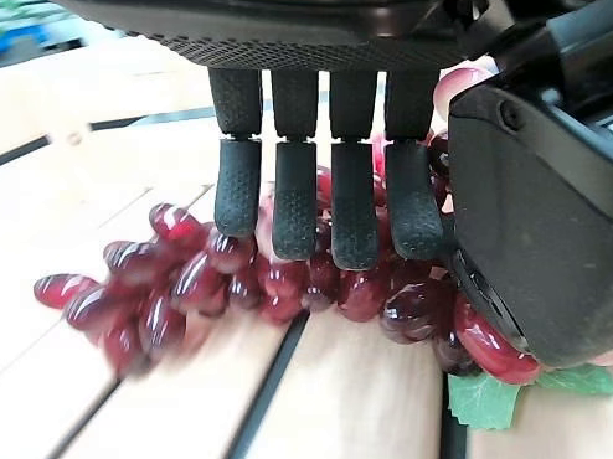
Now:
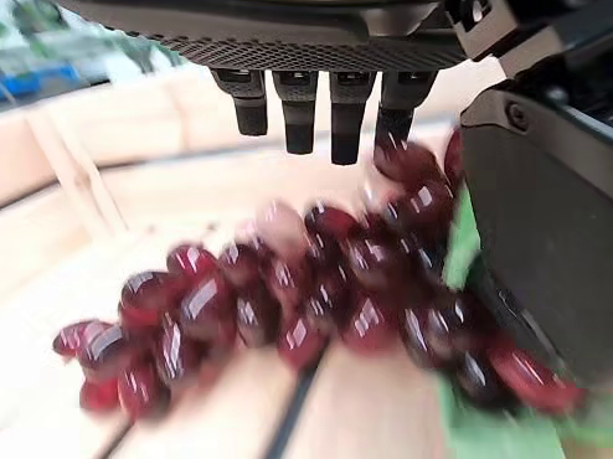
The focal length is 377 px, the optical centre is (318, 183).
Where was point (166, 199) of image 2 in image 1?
[161, 160]
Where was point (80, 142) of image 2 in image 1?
[72, 102]
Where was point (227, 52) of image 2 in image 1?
on the gripper
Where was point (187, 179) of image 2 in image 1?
[182, 140]
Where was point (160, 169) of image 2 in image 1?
[155, 130]
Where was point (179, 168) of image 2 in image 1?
[173, 129]
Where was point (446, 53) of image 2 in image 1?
on the gripper
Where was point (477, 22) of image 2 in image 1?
on the gripper
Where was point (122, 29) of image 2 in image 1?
on the gripper
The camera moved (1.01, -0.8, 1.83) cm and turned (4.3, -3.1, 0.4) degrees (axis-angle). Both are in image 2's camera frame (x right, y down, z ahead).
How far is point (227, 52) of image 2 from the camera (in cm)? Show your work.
Match in image 1: it moves with the camera, so can't triangulate
Depth ≈ 8.0 cm
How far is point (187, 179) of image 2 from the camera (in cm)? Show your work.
Match in image 1: (182, 140)
Lens distortion: small
With the camera's turn undone = (182, 140) rotated by (-4.3, 3.1, -0.4) degrees = (205, 170)
Shift in x = 205 - 187 = 18 px
Pixels from centre = 205 - 318 = -113 px
Depth = (focal length · move right - pixels from centre · move ahead) / shift = (377 · 1.01 - (-113) · 1.83) / 18 = (380.77 - (-206.79)) / 18 = 587.56 / 18 = 32.6 cm
